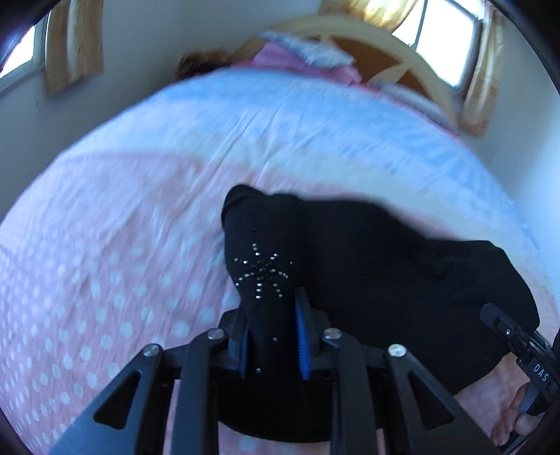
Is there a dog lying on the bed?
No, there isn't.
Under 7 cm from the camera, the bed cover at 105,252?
Nope.
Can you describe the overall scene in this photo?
A bedroom is seen from a gripper-mounted camera, with a dark piece of fabric bearing small light dots held up over a bed. The bed has a pale spotted cover and a curved headboard, and there are windows with curtains on both sides of the room.
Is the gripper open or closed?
The gripper is closed on the dark fabric.
